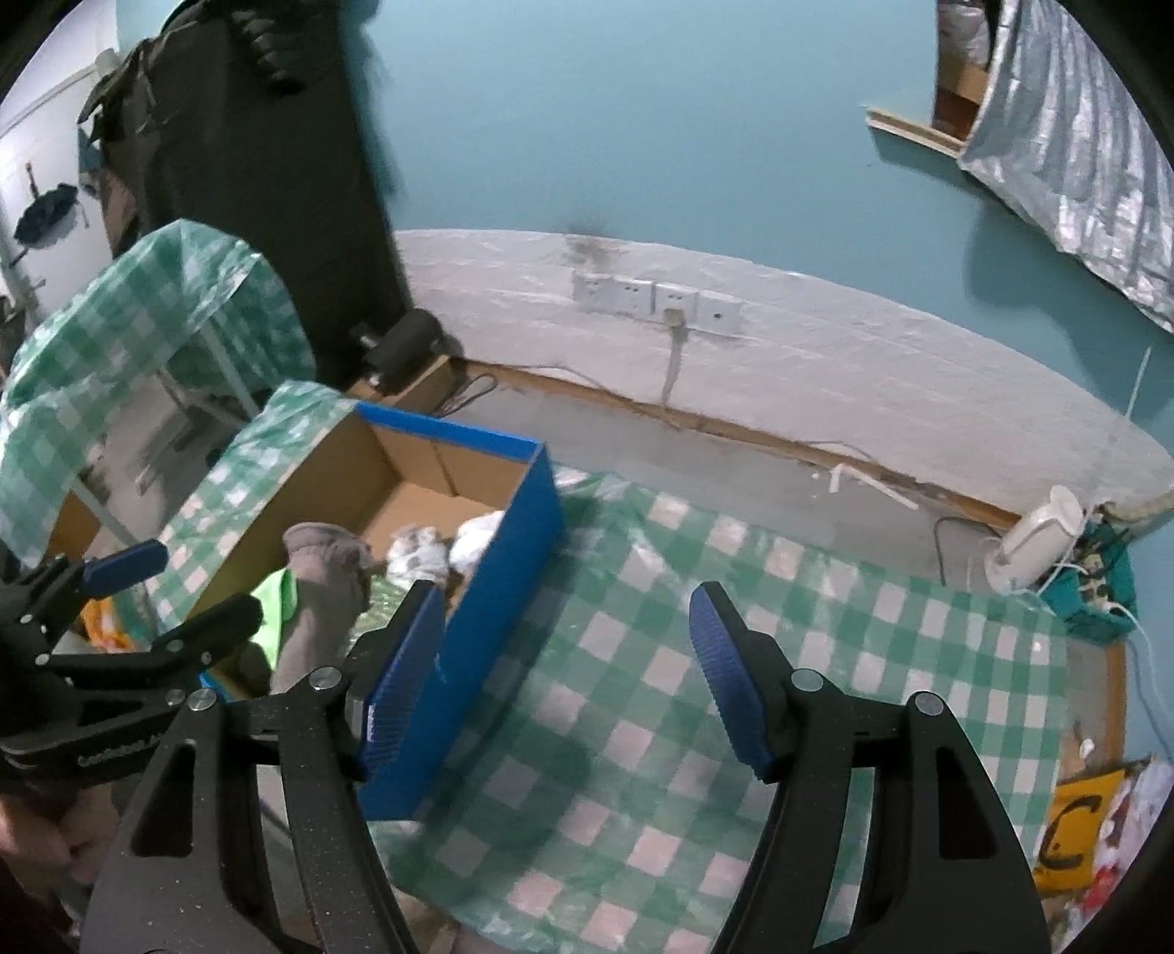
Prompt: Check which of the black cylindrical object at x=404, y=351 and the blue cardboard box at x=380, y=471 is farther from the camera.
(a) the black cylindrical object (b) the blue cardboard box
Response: (a)

